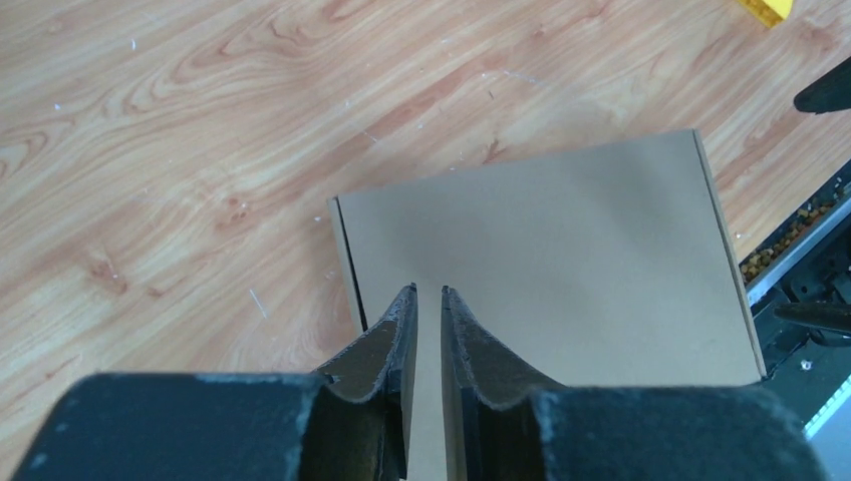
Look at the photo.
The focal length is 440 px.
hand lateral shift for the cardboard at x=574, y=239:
9 centimetres to the right
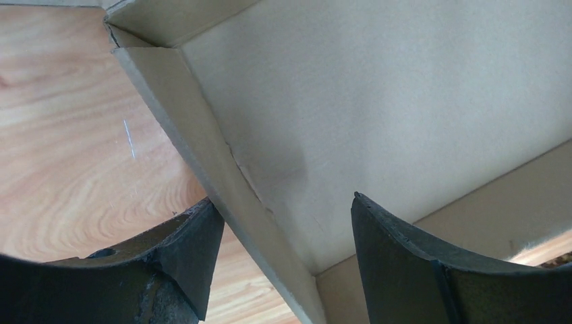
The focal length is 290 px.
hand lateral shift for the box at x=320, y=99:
2 centimetres to the right
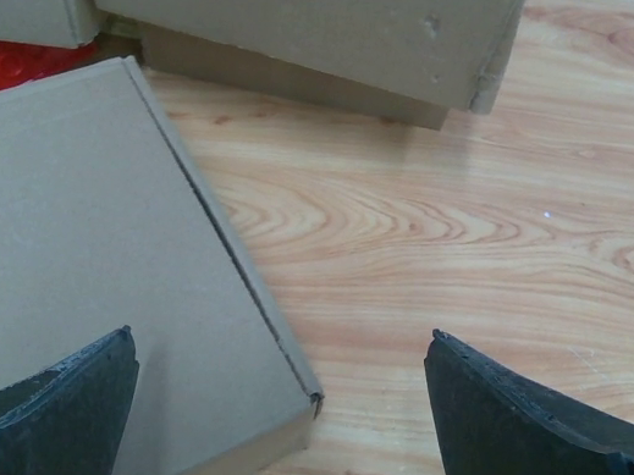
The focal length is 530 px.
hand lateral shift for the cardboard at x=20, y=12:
12 centimetres to the left
